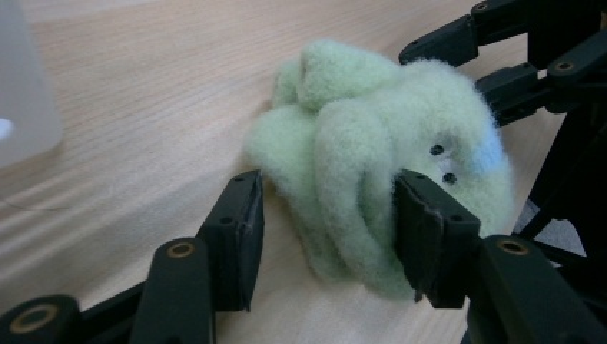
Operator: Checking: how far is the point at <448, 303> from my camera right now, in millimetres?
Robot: ~67 mm
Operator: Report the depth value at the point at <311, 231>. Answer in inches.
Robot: ~4.4 in
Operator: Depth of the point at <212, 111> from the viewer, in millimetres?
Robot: ~122 mm
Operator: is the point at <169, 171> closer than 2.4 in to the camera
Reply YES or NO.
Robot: NO
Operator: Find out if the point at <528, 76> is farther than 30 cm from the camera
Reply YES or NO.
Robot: NO
